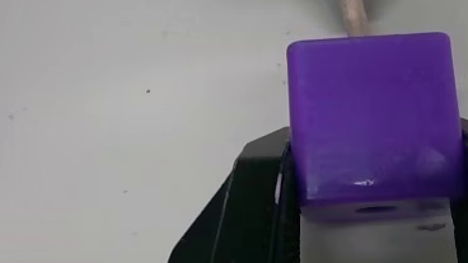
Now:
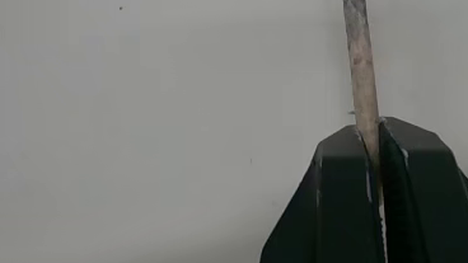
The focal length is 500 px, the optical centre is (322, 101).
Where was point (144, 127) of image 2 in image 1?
[169, 238]
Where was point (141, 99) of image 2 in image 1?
[167, 202]
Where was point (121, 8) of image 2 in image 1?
[150, 89]
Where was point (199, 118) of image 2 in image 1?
hidden
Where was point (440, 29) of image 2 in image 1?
out of view
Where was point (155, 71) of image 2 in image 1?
[185, 168]
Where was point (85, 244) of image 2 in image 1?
out of view
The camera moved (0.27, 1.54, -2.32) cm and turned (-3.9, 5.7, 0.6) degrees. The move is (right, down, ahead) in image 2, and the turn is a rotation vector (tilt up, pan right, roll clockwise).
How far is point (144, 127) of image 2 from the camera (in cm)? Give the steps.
Match in image 1: (169, 238)
Lens distortion: small
With the camera's turn undone = (169, 238) rotated by (3.9, -5.7, -0.6) degrees = (117, 208)
Disparity in y = 208 - 127 = 81 px
Pixels from centre = 208 - 101 = 107 px
Depth = (focal length × move down - pixels from centre × move ahead) / disparity = (500 × 1.54 - 107 × (-2.32)) / 81 = (770 - (-248.24)) / 81 = 1018.24 / 81 = 12.6 cm
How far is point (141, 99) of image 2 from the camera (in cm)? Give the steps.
Match in image 1: (167, 202)
Lens distortion: small
With the camera's turn undone = (167, 202) rotated by (3.9, -5.7, -0.6) degrees = (114, 172)
Disparity in y = 172 - 99 = 73 px
Pixels from centre = 172 - 101 = 71 px
Depth = (focal length × move down - pixels from centre × move ahead) / disparity = (500 × 1.54 - 71 × (-2.32)) / 73 = (770 - (-164.72)) / 73 = 934.72 / 73 = 12.8 cm
